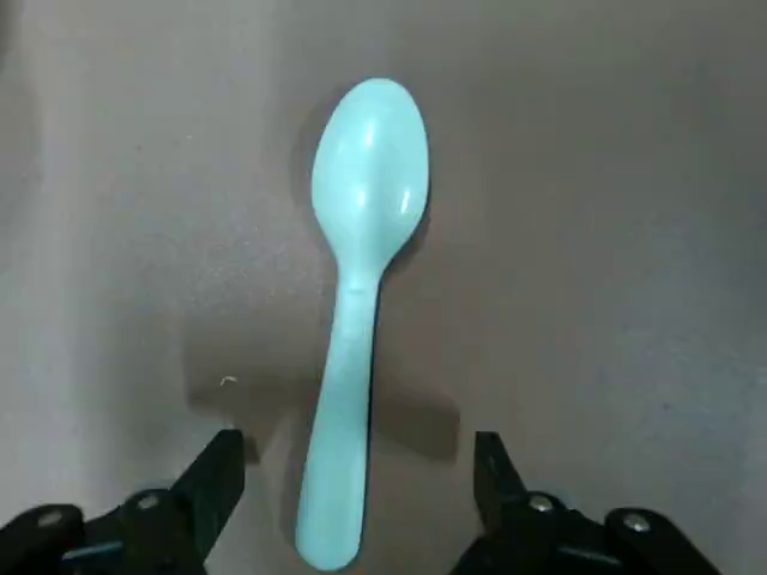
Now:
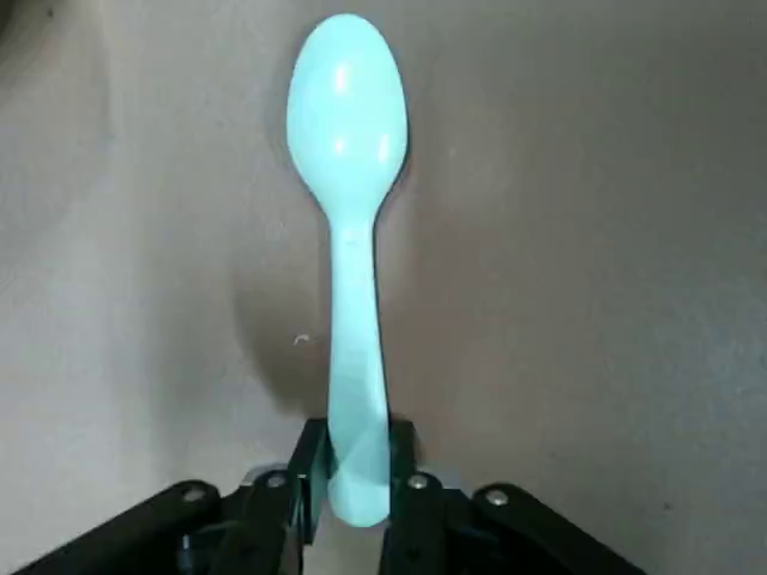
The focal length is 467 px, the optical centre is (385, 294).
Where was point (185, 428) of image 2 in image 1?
[105, 472]
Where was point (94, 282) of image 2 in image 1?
[15, 322]
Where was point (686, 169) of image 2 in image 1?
[592, 230]
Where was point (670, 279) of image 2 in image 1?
[581, 331]
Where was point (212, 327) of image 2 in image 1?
[138, 370]
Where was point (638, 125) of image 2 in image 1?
[548, 188]
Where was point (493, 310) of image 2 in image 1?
[415, 358]
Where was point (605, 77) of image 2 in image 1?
[518, 144]
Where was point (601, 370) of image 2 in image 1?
[519, 417]
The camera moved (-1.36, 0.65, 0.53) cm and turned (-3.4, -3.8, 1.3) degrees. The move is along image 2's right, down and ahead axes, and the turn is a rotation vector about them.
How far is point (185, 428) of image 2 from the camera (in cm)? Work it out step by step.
Same point in image 1: (105, 472)
Lens distortion: small
Without the rotation = (105, 472) rotated by (3.4, 3.8, -1.3) degrees = (154, 441)
Parallax in x = 154 - 185 = -31 px
Pixels from centre = 154 - 385 = -231 px
Depth = (focal length × move right - pixels from centre × move ahead) / parallax = (467 × (-1.36) - (-231) × 0.53) / (-31) = (-635.12 - (-122.43)) / (-31) = -512.69 / (-31) = 16.5 cm
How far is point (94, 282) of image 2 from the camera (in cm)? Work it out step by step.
Same point in image 1: (15, 322)
Lens distortion: small
Without the rotation = (15, 322) rotated by (3.4, 3.8, -1.3) degrees = (64, 301)
Parallax in x = 64 - 94 = -30 px
Pixels from centre = 64 - 385 = -321 px
Depth = (focal length × move right - pixels from centre × move ahead) / parallax = (467 × (-1.36) - (-321) × 0.53) / (-30) = (-635.12 - (-170.13)) / (-30) = -464.99 / (-30) = 15.5 cm
